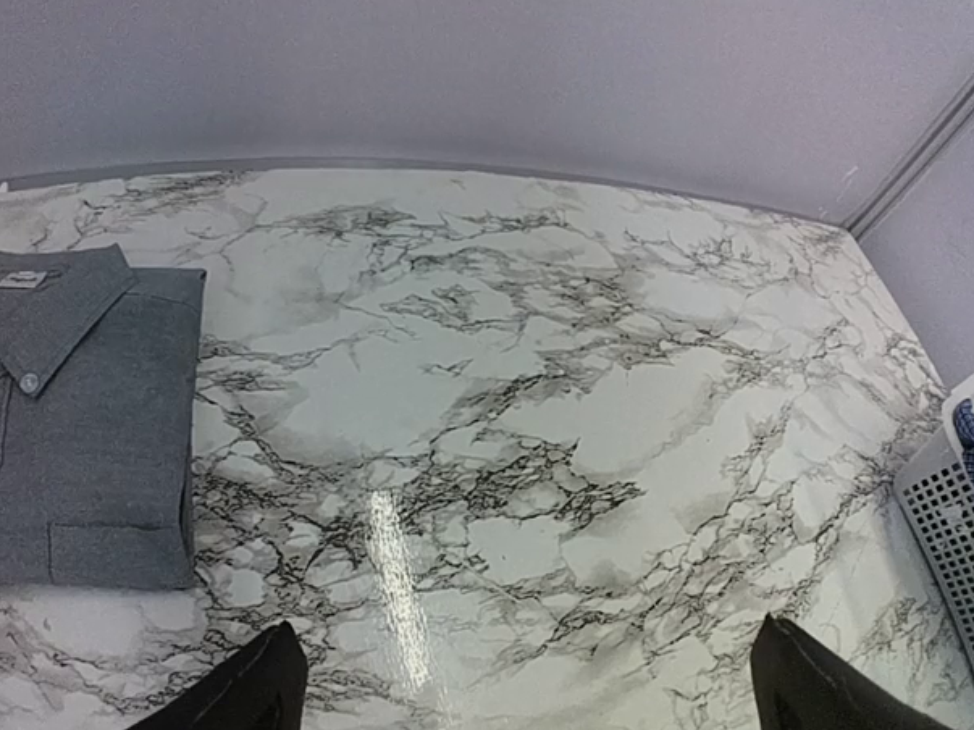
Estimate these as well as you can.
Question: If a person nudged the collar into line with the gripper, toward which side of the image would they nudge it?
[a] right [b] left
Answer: a

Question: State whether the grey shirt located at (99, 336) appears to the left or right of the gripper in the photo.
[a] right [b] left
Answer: b

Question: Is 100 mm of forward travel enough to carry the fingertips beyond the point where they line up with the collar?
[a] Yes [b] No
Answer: b

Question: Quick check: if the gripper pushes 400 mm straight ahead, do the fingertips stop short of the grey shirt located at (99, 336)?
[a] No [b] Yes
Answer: a

